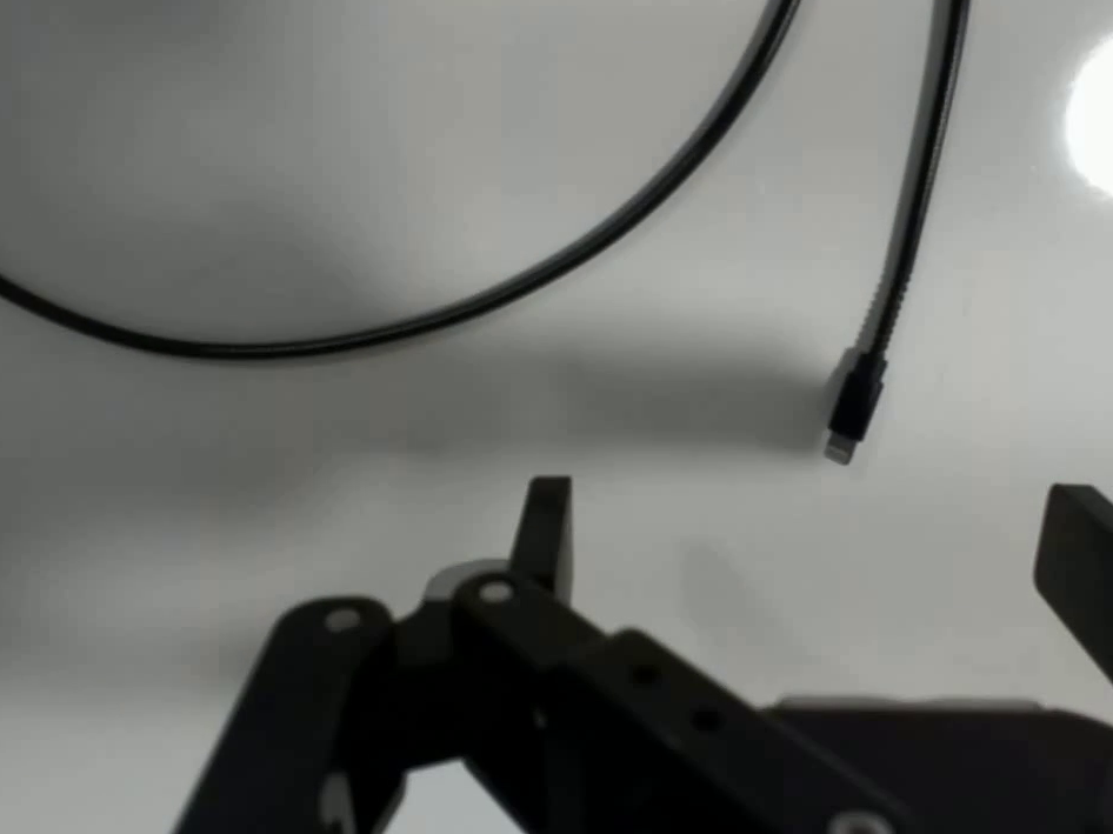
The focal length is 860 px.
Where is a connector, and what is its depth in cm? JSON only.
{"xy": [864, 379], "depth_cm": 19.5}
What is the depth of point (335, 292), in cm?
18.6
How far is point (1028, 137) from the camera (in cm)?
18.3
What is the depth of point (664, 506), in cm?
21.2
